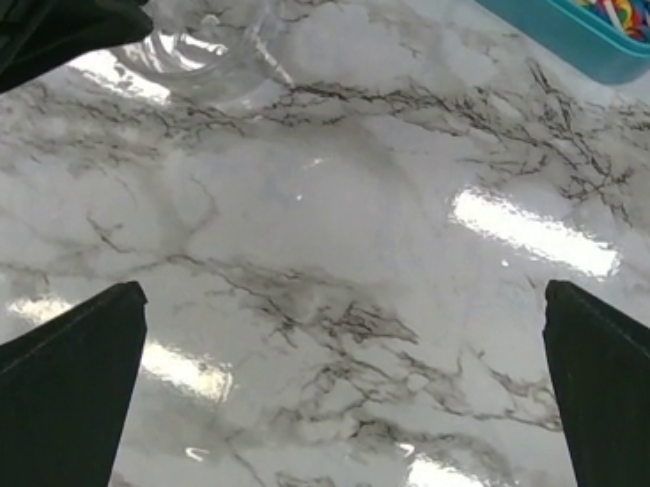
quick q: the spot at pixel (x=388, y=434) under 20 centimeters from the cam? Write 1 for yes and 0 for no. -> 0
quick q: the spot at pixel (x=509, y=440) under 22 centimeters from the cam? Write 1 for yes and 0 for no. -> 0
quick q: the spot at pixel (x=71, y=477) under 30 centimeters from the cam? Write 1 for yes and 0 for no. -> 1
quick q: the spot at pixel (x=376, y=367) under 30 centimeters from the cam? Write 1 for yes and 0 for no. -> 0
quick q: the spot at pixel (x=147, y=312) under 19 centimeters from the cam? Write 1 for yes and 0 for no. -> 0
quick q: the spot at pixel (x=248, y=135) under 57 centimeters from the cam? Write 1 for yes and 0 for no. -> 1
